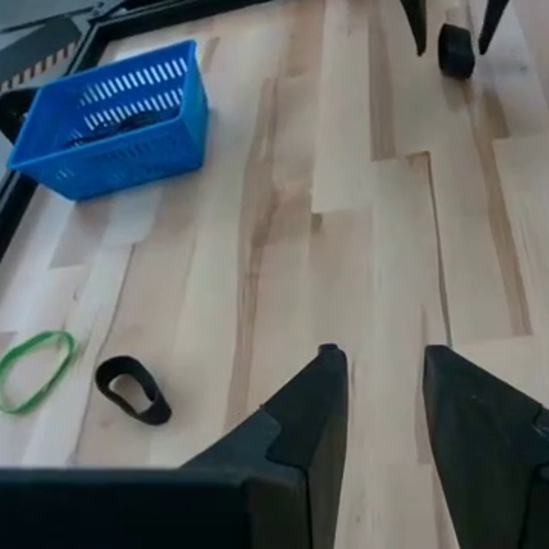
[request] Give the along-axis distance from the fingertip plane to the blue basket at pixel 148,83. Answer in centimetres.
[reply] 38.1 cm
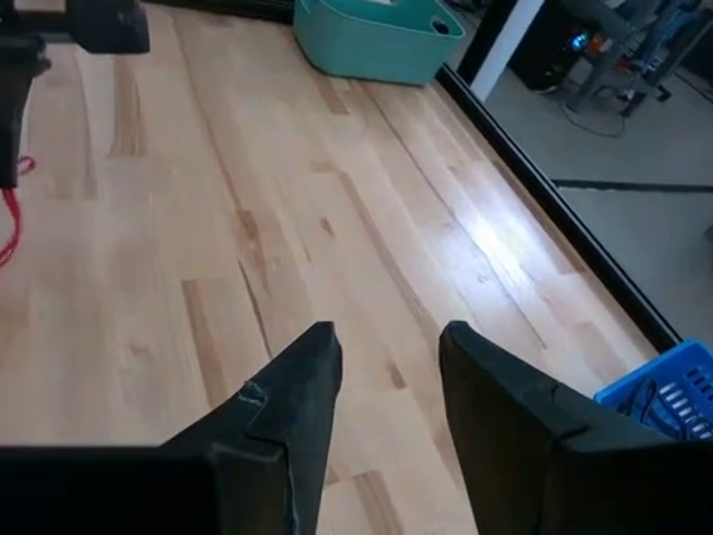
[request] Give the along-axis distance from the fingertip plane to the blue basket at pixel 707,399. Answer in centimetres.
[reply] 22.1 cm
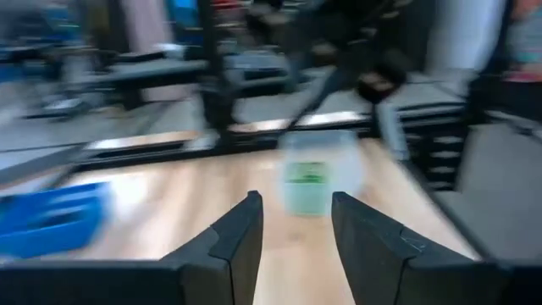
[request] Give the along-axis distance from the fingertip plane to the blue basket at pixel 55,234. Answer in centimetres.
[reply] 23.7 cm
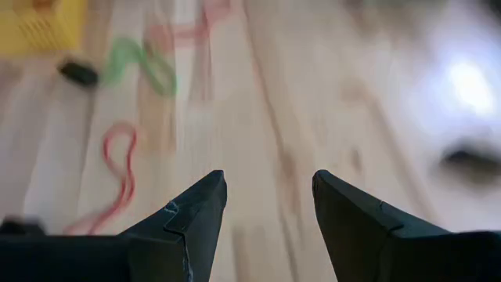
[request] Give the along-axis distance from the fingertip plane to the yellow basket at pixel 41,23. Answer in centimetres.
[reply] 20.2 cm
